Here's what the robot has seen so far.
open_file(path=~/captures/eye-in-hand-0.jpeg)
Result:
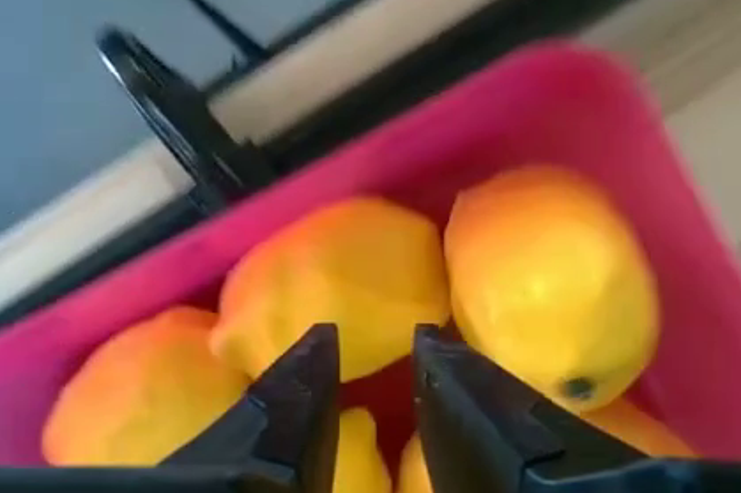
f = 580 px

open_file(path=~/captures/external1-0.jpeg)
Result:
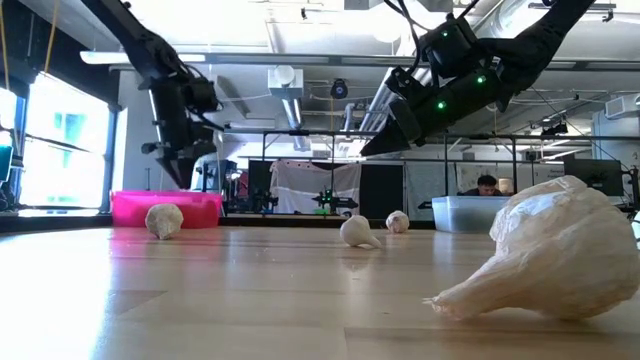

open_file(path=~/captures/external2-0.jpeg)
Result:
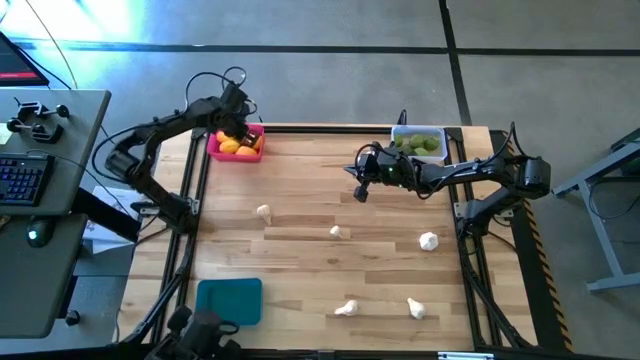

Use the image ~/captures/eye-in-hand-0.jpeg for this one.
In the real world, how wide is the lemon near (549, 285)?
4.3 cm.
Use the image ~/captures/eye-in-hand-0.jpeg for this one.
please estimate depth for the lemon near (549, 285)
12.4 cm.
